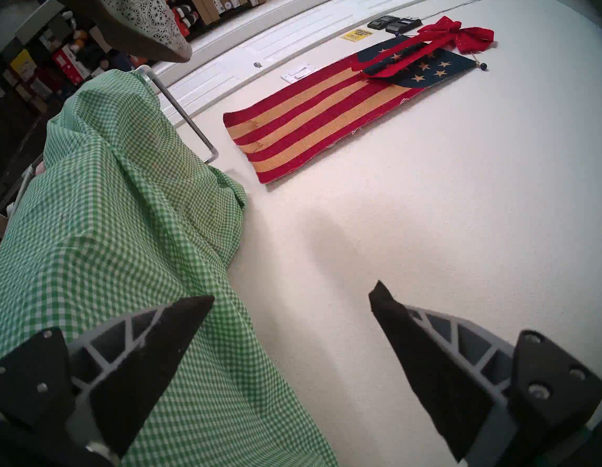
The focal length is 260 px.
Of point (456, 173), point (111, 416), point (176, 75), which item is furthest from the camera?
point (176, 75)

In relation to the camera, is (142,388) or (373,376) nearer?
(142,388)

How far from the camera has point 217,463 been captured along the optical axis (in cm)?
16.8

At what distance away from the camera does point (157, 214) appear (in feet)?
0.90

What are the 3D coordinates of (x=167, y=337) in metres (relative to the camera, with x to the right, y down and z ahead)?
(-0.043, 0.034, 0.077)

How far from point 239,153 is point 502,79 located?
0.76 metres

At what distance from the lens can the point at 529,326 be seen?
1.033 ft

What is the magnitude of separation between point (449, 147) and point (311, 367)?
1.669 ft

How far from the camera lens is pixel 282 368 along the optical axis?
15.36 inches

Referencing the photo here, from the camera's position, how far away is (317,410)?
0.34m

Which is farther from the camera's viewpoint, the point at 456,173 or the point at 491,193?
the point at 456,173

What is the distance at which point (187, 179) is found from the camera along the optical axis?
16.00 inches

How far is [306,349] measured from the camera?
395 mm

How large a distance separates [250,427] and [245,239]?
36.7cm

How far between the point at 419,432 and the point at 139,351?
15.11 inches

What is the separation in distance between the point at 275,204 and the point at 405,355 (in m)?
0.51

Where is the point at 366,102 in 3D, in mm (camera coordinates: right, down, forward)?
(177, -351, 663)

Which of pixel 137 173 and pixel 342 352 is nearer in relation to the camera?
pixel 137 173

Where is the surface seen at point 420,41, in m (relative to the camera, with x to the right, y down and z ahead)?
(0.389, -0.615, 0.727)

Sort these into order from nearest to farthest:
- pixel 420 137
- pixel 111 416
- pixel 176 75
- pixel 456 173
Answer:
1. pixel 111 416
2. pixel 456 173
3. pixel 420 137
4. pixel 176 75

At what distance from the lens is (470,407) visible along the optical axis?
0.06 metres

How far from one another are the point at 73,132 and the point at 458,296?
0.56 metres

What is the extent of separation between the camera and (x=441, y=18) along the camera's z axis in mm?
850
